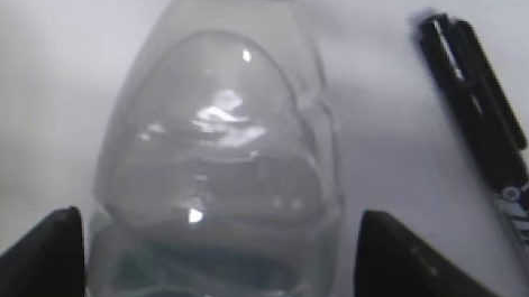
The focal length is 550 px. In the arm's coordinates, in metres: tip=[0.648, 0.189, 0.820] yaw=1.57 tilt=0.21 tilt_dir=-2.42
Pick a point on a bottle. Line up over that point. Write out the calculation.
Bottle: pixel (215, 223)
Where the gripper would land: (236, 201)
Error right in the image ≈ -0.005 m
Error up in the image ≈ -0.006 m
Image right, in the arm's axes = (cos(yaw), sin(yaw)) = (cos(1.57), sin(1.57)) = (0.001, 1.000)
Image up, in the arm's axes = (-sin(yaw), cos(yaw)) = (-1.000, 0.001)
Move = error right × image right + error up × image up = -0.005 × (0.001, 1.000) + (-0.006) × (-1.000, 0.001) = (0.006, -0.005) m
Target = tip + move = (0.648, 0.189) + (0.006, -0.005) = (0.654, 0.184) m
Distance to move = √(0.006² + (-0.005)²) = 0.008 m
Lined up before moving (within 0.02 m)? 0.008 < 0.02, so yes
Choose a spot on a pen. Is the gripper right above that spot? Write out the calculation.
Pen: pixel (462, 72)
Where the gripper would land: (236, 201)
Error right in the image ≈ 0.056 m
Error up in the image ≈ 0.039 m
Image right, in the arm's axes = (cos(yaw), sin(yaw)) = (cos(1.57), sin(1.57)) = (0.001, 1.000)
Image up, in the arm's axes = (-sin(yaw), cos(yaw)) = (-1.000, 0.001)
Move = error right × image right + error up × image up = 0.056 × (0.001, 1.000) + 0.039 × (-1.000, 0.001) = (-0.039, 0.056) m
Target = tip + move = (0.648, 0.189) + (-0.039, 0.056) = (0.609, 0.245) m
Distance to move = √((-0.039)² + 0.056²) = 0.068 m
Lined up (within 0.02 m)? 0.068 ≥ 0.02, so no
